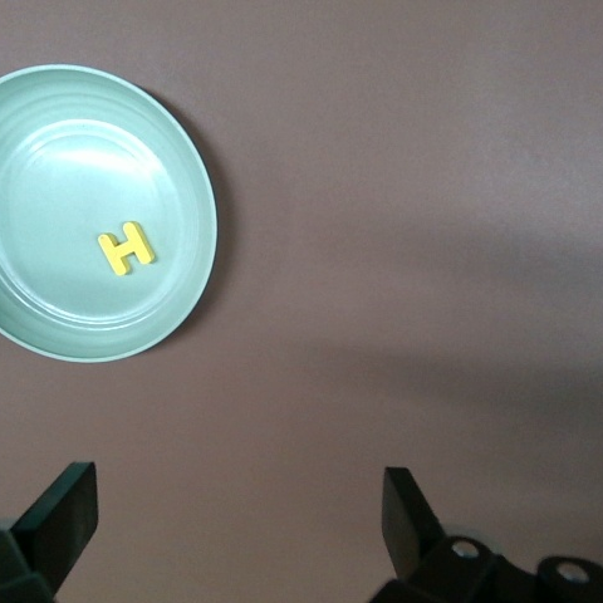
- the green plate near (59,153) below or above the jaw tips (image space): Above.
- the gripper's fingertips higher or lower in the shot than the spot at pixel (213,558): Higher.
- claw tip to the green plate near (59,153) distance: 28.0 cm.
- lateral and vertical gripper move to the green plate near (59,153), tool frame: 13.8 cm left / 15.3 cm up.
